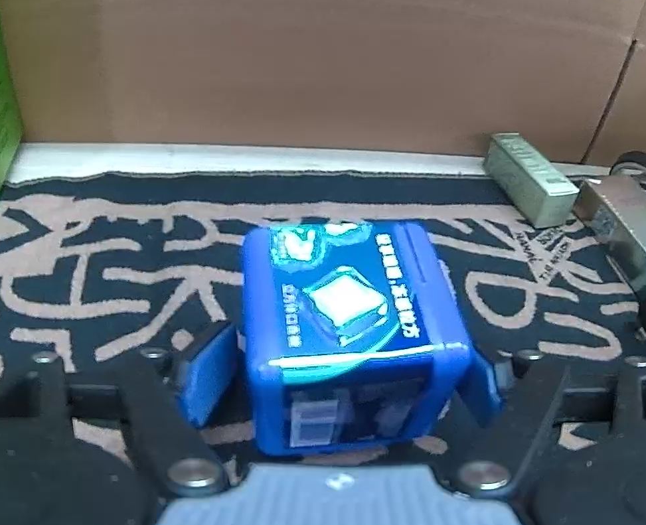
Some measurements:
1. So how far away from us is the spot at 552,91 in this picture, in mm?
Roughly 251 mm
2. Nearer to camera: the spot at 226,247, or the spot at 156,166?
The spot at 226,247
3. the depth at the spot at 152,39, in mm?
Roughly 218 mm
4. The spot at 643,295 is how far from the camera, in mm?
Roughly 206 mm
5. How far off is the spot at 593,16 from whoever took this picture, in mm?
Roughly 215 mm
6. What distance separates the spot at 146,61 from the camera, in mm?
Roughly 226 mm
